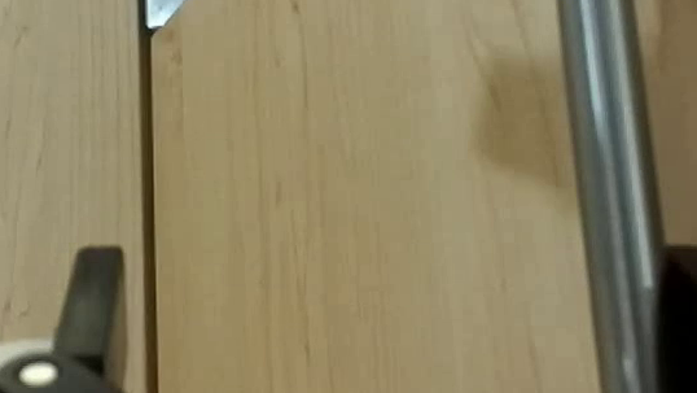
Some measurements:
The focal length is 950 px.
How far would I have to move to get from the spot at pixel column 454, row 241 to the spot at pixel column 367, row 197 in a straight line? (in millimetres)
44 millimetres
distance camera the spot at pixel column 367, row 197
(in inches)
17.7 inches
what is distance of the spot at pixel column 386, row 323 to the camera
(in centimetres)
43.7 centimetres
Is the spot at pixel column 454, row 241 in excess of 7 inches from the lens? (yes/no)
Yes
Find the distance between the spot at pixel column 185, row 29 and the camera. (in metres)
0.480 metres
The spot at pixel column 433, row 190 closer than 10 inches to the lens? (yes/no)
No
